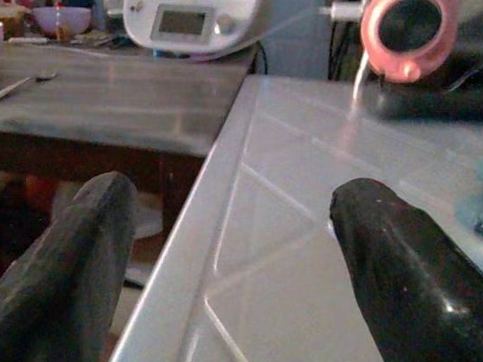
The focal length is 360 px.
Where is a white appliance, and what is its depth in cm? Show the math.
Location: (209, 20)
Endpoints: (124, 8), (265, 8)
Size in pixels = 265 - 124 = 141 px
Real size ≈ 27.0 cm
Depth = focal length · real size / size in pixels = 360 · 27.0 / 141 = 68.9 cm
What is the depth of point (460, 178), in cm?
31.6
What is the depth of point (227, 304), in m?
0.17
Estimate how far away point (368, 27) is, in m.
0.51
